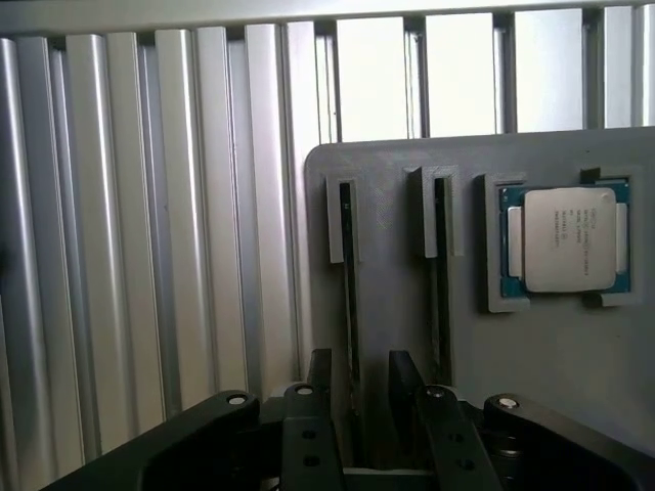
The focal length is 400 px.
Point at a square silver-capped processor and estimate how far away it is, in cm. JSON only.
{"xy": [569, 222], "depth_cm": 16.1}
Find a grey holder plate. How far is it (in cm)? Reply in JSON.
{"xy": [576, 357], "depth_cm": 17.9}
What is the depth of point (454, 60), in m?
0.18
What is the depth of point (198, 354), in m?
0.19
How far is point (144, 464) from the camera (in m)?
0.07
